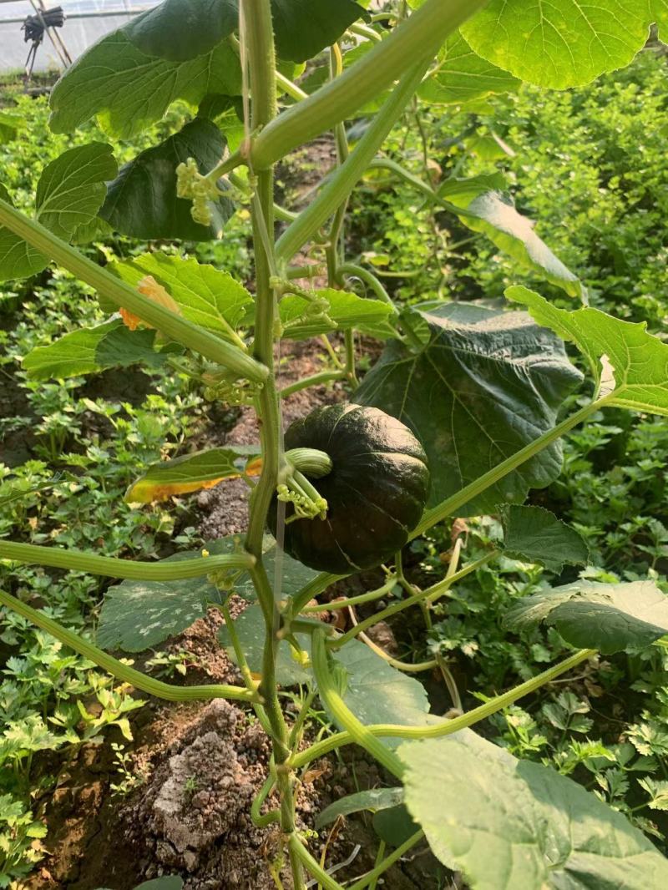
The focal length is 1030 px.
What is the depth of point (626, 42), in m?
0.808
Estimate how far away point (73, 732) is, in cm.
118.8
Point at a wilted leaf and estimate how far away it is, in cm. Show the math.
Pixel: (189, 473)
Edges: (125, 495), (257, 451)
Apparent size = √((257 − 125)² + (495 − 451)²) = 139 px
Actual size ≈ 11.8 cm
Depth = focal length × actual size / apparent size = 1030 × 11.8 / 139 = 87.4 cm
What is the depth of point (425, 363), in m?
1.136
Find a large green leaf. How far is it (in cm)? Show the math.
Pixel: (477, 398)
Edges: (419, 312), (549, 482)
Apparent size = √((549 − 419)² + (482 − 312)²) = 214 px
Actual size ≈ 22.9 cm
Depth = focal length × actual size / apparent size = 1030 × 22.9 / 214 = 110.2 cm
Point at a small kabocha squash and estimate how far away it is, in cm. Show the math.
Pixel: (356, 489)
Edges: (335, 573), (376, 407)
Apparent size = √((376 − 335)² + (573 − 407)²) = 171 px
Actual size ≈ 14.0 cm
Depth = focal length × actual size / apparent size = 1030 × 14.0 / 171 = 84.3 cm
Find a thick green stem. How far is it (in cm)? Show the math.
Pixel: (265, 399)
Edges: (259, 0), (296, 885)
Apparent size = √((296 − 259)² + (885 − 0)²) = 886 px
Actual size ≈ 58.4 cm
Depth = focal length × actual size / apparent size = 1030 × 58.4 / 886 = 67.9 cm
